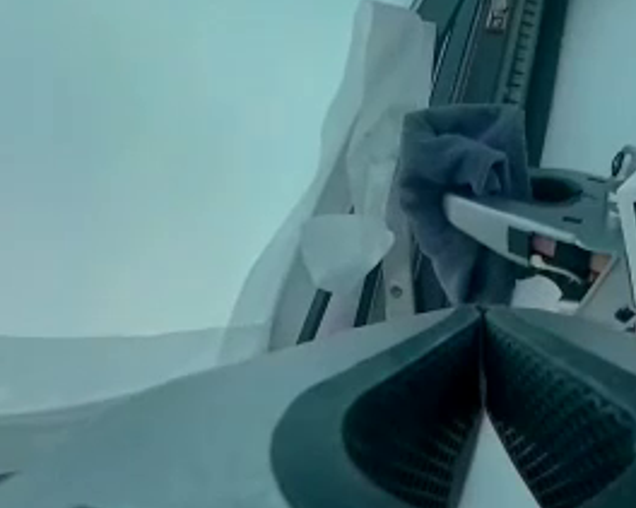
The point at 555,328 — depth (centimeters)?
9 centimeters
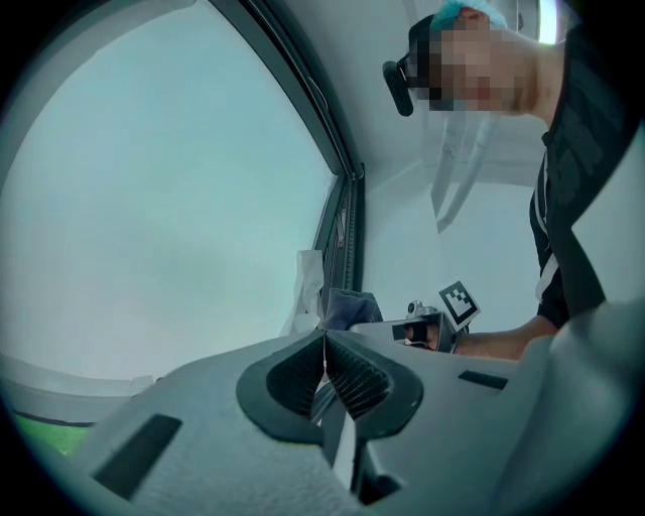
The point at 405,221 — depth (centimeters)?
50 centimeters
